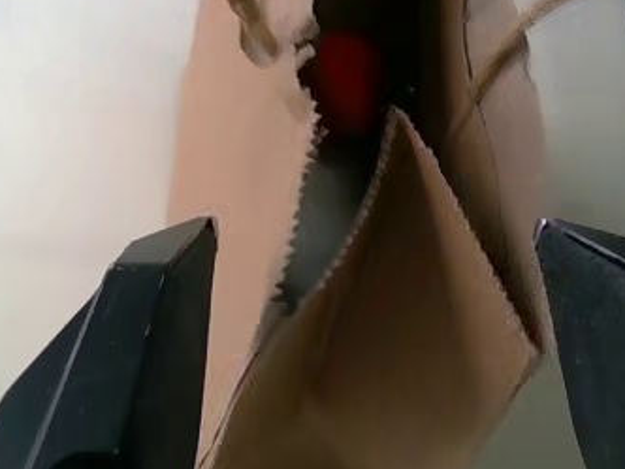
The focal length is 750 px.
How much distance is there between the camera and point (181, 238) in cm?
8.7

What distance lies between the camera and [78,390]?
6.4cm

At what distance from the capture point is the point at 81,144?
0.288 metres

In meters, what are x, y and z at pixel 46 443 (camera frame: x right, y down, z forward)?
(-0.022, 0.017, 0.061)

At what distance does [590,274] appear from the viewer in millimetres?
85

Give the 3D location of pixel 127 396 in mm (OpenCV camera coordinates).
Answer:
(-16, 14, 64)

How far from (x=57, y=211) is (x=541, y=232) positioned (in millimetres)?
209

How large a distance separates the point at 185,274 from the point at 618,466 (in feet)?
0.163

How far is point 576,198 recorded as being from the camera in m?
0.293

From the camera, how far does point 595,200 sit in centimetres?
29.4

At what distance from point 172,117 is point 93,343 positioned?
0.241 metres

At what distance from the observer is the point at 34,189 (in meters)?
0.274

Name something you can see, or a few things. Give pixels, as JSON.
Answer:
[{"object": "red plush toy", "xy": [347, 76]}]

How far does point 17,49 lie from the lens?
0.309 metres

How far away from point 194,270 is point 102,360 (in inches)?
0.97
